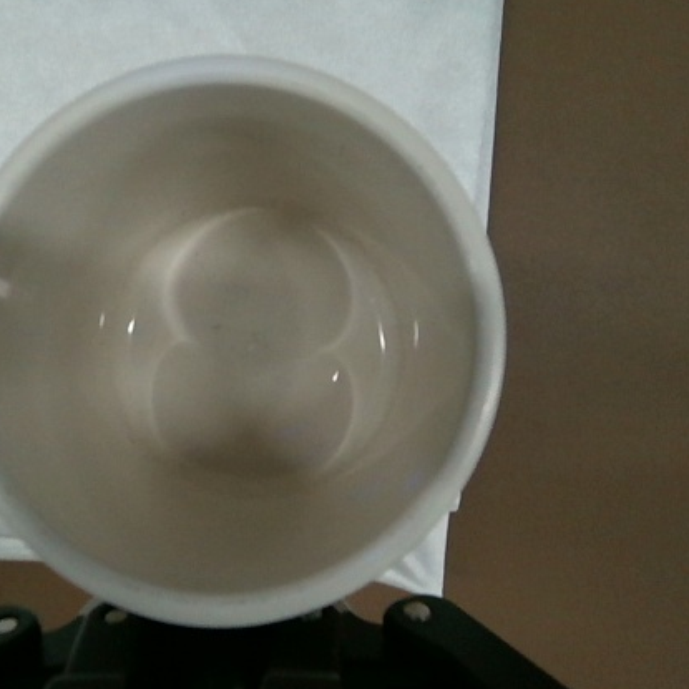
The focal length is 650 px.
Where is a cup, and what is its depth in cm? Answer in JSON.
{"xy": [226, 314], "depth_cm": 19.3}
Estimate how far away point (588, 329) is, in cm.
31.3
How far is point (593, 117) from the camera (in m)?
0.307
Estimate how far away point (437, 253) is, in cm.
12.1
